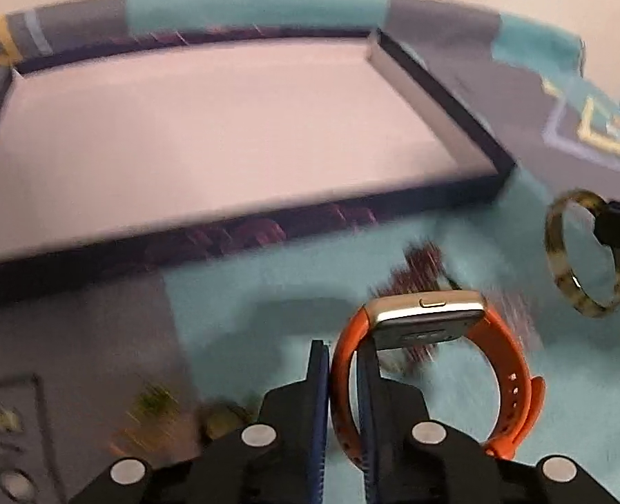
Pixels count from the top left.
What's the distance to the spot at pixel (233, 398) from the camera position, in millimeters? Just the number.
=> 152
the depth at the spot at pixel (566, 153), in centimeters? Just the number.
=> 30.7
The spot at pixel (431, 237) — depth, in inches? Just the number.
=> 8.6
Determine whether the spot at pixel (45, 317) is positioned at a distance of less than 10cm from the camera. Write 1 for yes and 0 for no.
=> 0
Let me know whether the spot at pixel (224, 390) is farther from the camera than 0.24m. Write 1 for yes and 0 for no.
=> 0
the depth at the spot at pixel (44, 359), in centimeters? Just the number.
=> 14.5
